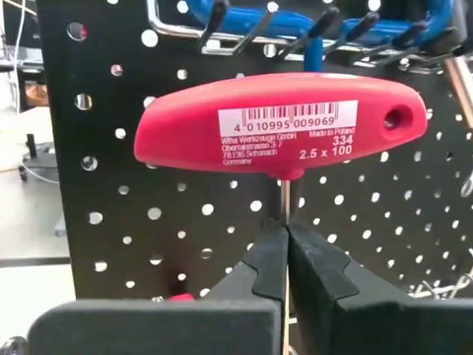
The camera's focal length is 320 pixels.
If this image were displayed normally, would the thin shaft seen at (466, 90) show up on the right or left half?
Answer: Right
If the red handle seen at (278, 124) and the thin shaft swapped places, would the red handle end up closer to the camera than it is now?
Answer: No
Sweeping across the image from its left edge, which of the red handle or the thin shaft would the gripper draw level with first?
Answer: The red handle
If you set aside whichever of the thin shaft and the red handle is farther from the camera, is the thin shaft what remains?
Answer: No
